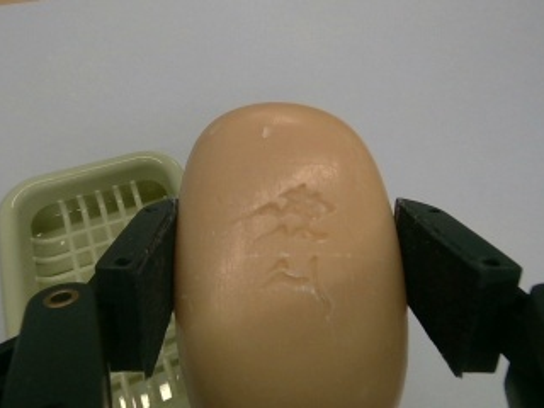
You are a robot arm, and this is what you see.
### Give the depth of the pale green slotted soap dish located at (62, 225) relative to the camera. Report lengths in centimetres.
Approx. 17.1 cm

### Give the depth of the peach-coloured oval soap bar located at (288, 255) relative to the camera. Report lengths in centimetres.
Approx. 7.8 cm

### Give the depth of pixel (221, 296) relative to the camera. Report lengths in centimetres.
Approx. 7.5 cm

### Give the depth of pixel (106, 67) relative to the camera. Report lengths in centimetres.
Approx. 24.8 cm

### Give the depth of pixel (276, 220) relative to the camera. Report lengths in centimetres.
Approx. 8.0 cm

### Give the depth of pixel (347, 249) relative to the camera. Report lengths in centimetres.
Approx. 8.1 cm

